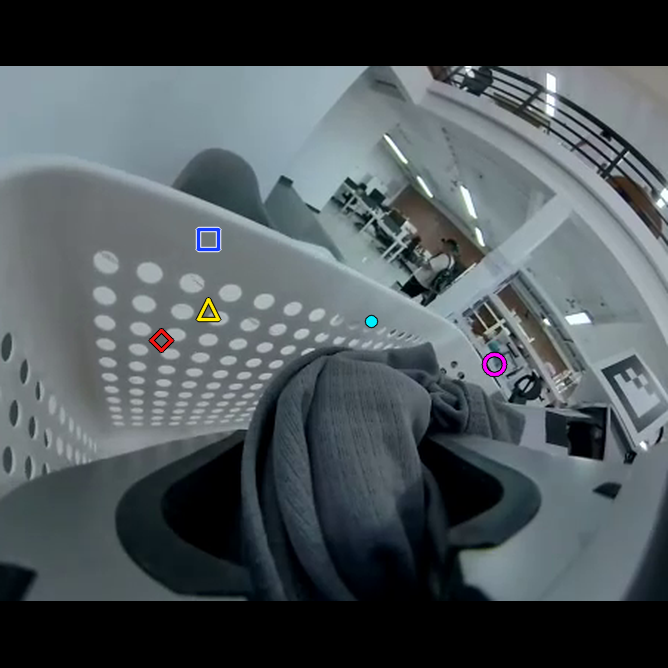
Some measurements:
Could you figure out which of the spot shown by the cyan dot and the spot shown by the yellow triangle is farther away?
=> Out of the spot shown by the cyan dot and the spot shown by the yellow triangle, the one further from the camera is the spot shown by the cyan dot.
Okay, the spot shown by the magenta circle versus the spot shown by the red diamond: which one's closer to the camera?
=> Between the spot shown by the magenta circle and the spot shown by the red diamond, the lens is nearest to the spot shown by the red diamond.
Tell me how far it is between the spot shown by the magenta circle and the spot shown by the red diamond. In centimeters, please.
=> distance from the spot shown by the magenta circle to the spot shown by the red diamond is roughly 248.2 centimetres
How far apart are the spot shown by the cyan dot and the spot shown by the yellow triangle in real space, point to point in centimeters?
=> Going straight from the spot shown by the cyan dot to the spot shown by the yellow triangle covers 9.7 centimetres.
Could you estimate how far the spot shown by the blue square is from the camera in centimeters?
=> Along the camera's viewing axis, the spot shown by the blue square is 6.4 centimetres out.
